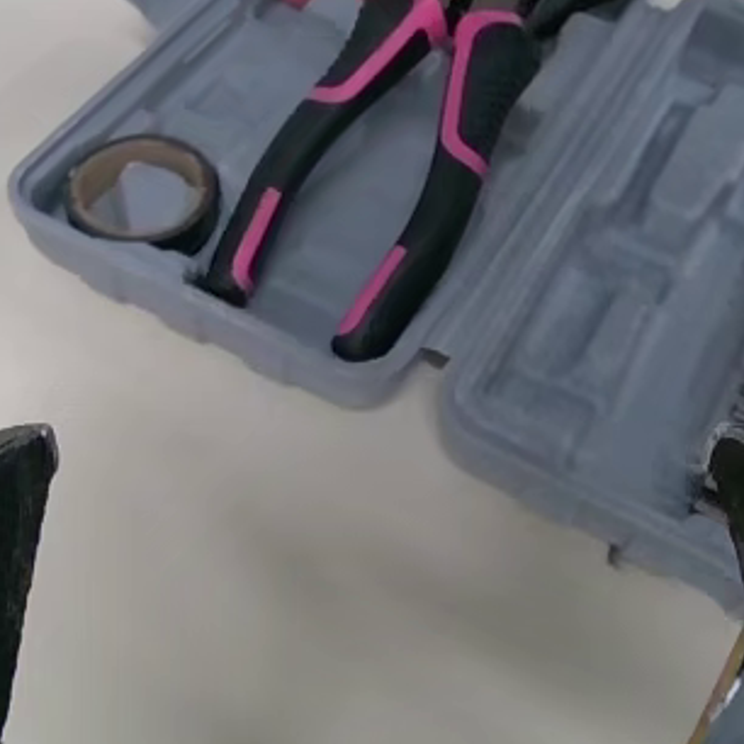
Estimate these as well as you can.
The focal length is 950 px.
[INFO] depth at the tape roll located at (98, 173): 27.2 cm
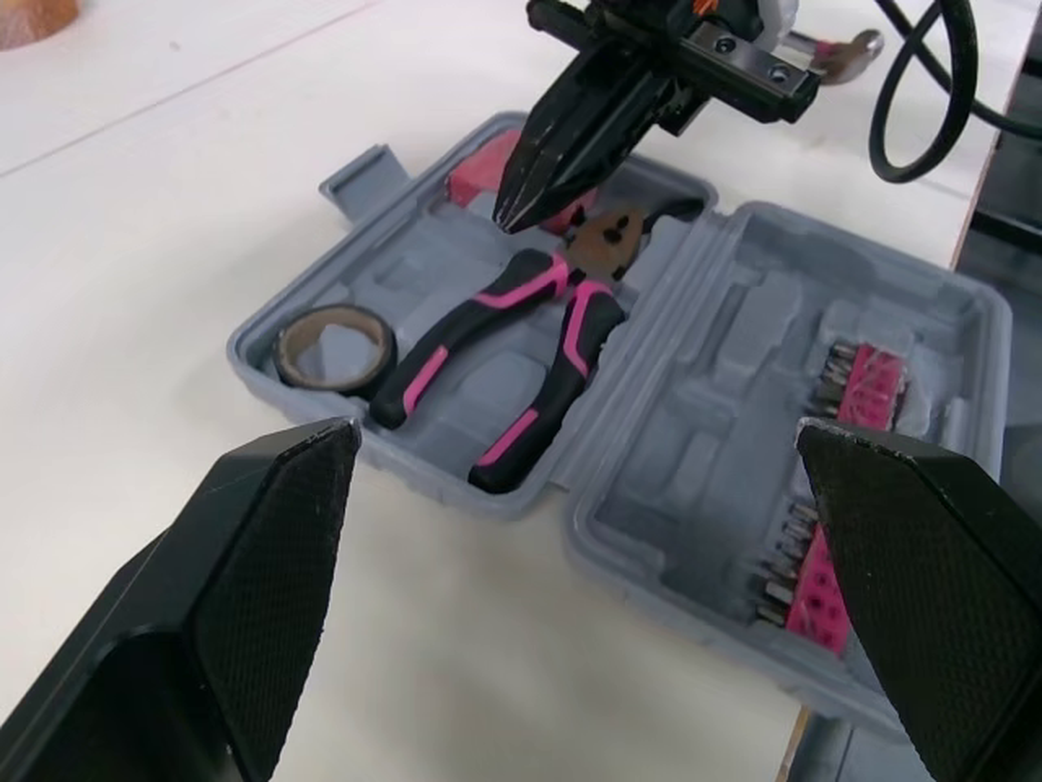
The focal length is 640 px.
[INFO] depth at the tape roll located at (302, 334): 23.9 cm
